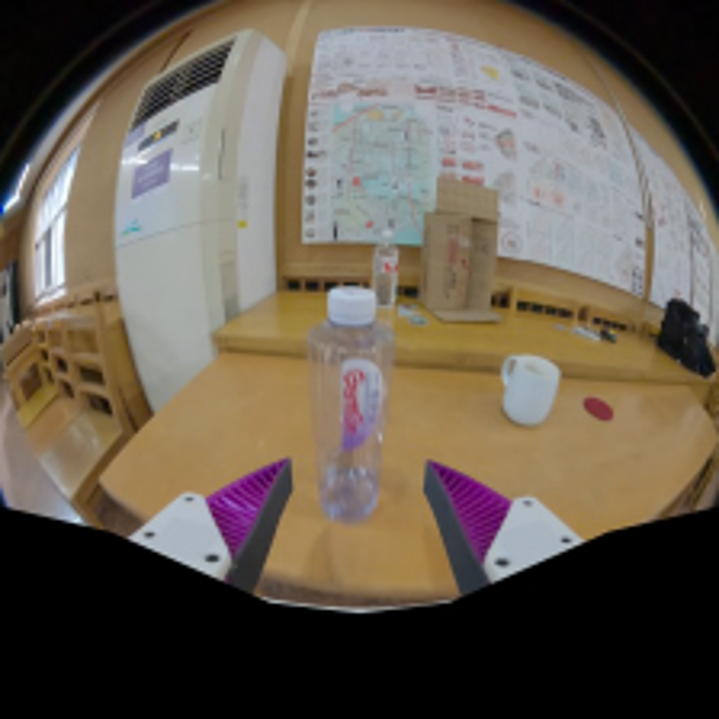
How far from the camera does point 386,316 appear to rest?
0.751 metres

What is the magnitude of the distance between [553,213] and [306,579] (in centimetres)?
125.2

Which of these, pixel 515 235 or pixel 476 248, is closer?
pixel 476 248

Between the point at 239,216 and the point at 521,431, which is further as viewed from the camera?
the point at 239,216

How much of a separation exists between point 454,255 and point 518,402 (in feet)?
1.638

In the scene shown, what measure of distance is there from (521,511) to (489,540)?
2.1 cm

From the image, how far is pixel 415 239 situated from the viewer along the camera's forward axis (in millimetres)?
917

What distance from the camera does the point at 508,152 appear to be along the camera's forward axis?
708 millimetres

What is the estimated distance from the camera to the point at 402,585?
190mm

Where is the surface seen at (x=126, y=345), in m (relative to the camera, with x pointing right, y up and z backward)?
(-0.950, 0.055, -0.839)

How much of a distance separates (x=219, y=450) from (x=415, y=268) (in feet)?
2.846

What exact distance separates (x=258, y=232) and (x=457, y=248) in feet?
2.028

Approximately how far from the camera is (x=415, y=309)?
81.7 cm

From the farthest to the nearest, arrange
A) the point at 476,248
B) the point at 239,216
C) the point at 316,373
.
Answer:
the point at 476,248, the point at 239,216, the point at 316,373

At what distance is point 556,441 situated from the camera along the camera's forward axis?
1.192 ft

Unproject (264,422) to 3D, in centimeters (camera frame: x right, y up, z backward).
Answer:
(-14.7, -9.8, -40.9)

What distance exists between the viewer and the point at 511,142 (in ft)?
2.246

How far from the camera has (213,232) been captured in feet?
1.980

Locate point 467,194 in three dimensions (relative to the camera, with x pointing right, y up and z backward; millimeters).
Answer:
(309, 473, -664)

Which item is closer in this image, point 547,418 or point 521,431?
point 521,431

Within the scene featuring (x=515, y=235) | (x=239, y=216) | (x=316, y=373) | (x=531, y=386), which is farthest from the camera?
(x=515, y=235)

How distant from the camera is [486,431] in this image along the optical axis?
0.400 metres

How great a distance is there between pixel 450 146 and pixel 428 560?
3.694ft
